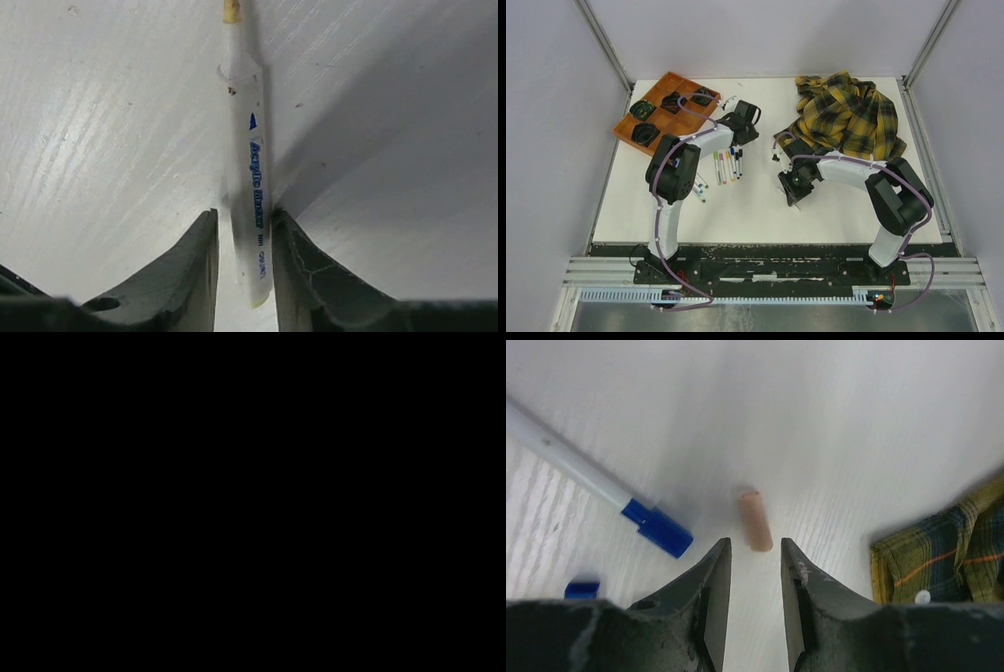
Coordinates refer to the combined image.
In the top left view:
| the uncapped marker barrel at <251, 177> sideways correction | right: 0.002 m |
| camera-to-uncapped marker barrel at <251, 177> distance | 0.133 m |
